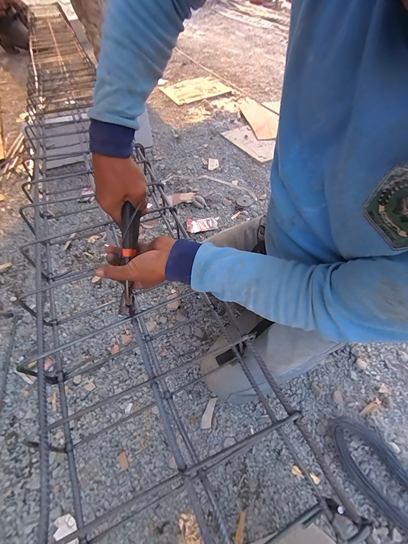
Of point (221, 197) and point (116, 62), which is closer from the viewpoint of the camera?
point (116, 62)

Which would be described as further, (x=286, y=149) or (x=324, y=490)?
(x=324, y=490)

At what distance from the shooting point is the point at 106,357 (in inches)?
27.69

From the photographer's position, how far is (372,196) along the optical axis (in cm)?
19.2

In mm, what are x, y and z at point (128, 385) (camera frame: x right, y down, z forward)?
(-203, 307, 651)

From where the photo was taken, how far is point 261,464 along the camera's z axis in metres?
0.55

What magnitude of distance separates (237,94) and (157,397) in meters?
2.15

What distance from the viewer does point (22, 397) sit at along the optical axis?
2.111 ft

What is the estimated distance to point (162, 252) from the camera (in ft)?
1.19

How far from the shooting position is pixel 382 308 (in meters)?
0.23

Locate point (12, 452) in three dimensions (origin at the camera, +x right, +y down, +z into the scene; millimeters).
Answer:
(-457, 430, 576)

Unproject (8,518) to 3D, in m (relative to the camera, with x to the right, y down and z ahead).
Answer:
(-0.413, 0.520, 0.511)

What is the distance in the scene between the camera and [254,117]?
5.171ft

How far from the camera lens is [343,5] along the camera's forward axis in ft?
0.58

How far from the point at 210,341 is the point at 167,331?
135mm

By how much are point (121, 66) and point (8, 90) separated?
8.494 ft

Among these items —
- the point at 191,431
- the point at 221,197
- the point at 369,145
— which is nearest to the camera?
the point at 369,145

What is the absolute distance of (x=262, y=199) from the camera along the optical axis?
3.583ft

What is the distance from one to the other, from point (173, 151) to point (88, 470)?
1376 millimetres

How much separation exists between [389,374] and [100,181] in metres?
0.82

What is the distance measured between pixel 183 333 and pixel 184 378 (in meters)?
0.13

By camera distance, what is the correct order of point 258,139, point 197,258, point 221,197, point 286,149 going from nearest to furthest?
point 286,149 → point 197,258 → point 221,197 → point 258,139
